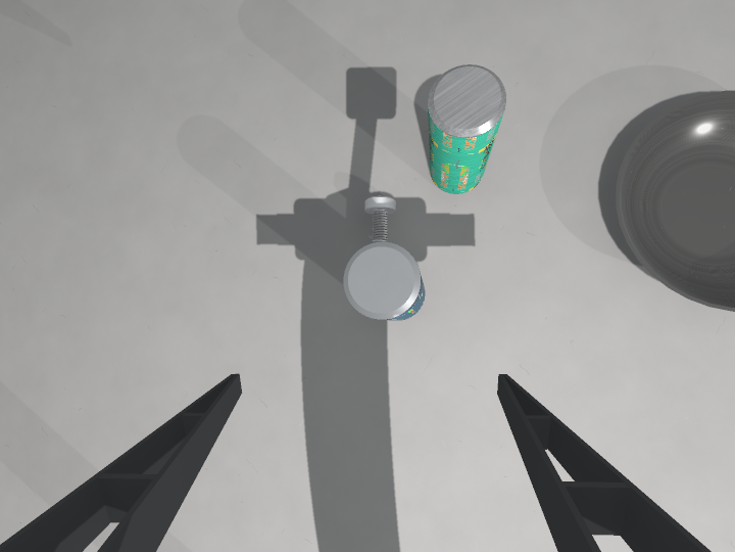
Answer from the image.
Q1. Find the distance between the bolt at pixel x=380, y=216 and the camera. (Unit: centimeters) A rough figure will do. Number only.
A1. 40

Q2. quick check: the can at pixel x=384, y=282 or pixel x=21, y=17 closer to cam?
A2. can at pixel x=384, y=282

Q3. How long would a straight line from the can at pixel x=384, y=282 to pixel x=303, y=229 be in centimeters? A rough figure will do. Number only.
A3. 18

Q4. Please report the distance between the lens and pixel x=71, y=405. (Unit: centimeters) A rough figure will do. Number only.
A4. 45

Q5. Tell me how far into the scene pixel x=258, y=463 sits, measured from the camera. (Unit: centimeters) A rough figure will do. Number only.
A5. 41

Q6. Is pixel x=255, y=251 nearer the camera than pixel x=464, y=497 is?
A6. No

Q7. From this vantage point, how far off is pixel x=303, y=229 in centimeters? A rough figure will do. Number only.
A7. 43

